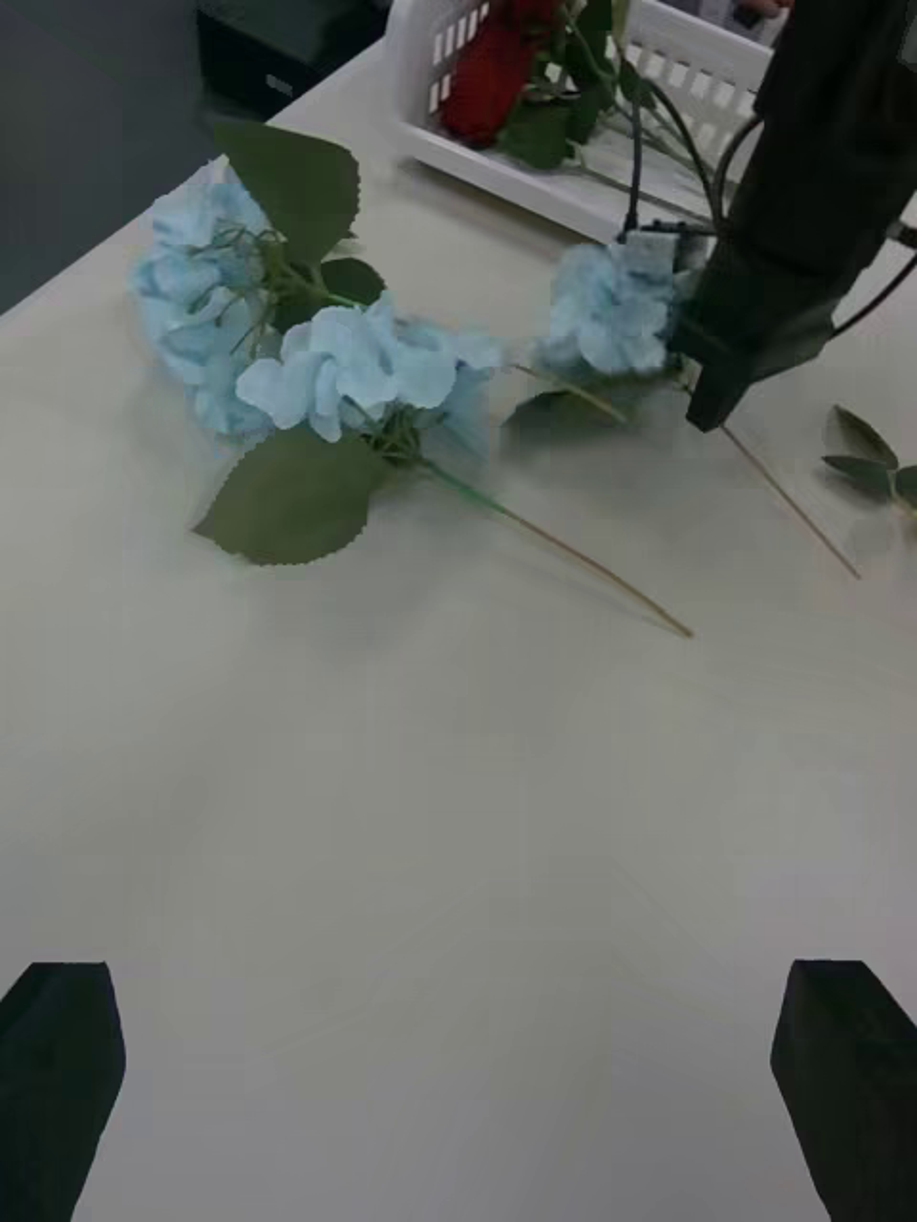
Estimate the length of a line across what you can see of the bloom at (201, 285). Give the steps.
Physical size ≈ 15.5 cm
Endpoints: (196, 177), (209, 426)
Apparent size = √((209 − 196)² + (426 − 177)²) = 249 px
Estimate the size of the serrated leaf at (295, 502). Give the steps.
Physical size ≈ 8.0 cm
Endpoints: (256, 564), (333, 443)
Apparent size = √((333 − 256)² + (564 − 443)²) = 143 px
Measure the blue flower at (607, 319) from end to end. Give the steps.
Physical size ≈ 8.3 cm
Endpoints: (603, 372), (613, 245)
Apparent size = √((613 − 603)² + (372 − 245)²) = 127 px
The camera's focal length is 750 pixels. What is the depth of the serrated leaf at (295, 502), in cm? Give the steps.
Distance from the camera = focal length × physical size / apparent size = 750 × 8.0 / 143 = 42.0 cm
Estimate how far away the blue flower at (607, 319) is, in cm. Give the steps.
Distance from the camera = focal length × physical size / apparent size = 750 × 8.3 / 127 = 49.0 cm
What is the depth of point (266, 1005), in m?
0.308
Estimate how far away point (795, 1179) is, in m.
0.311
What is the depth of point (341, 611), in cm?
41.4
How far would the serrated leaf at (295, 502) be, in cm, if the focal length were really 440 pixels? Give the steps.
Distance from the camera = focal length × physical size / apparent size = 440 × 8.0 / 143 = 24.6 cm
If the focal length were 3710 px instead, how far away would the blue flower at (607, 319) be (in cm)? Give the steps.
Distance from the camera = focal length × physical size / apparent size = 3710 × 8.3 / 127 = 242.5 cm
